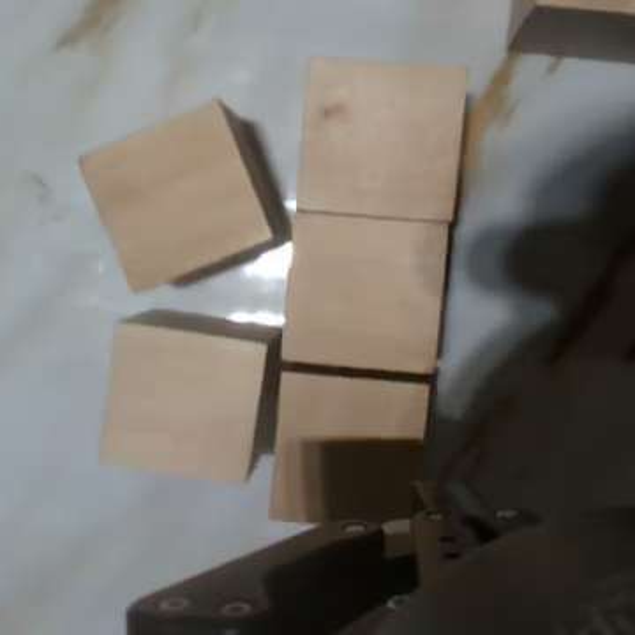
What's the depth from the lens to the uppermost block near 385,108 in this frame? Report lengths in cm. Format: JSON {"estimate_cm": 24.6}
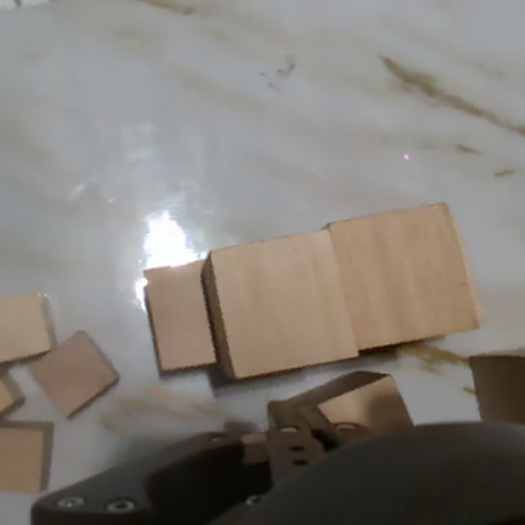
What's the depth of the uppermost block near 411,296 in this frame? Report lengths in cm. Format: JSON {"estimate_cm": 25.3}
